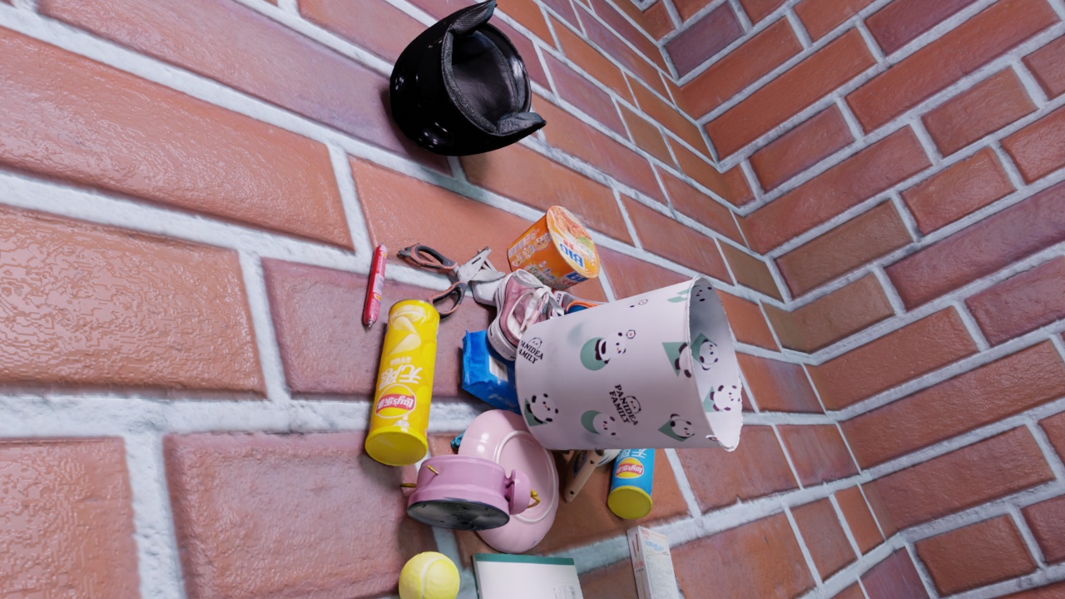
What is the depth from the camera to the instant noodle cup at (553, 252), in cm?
138.4
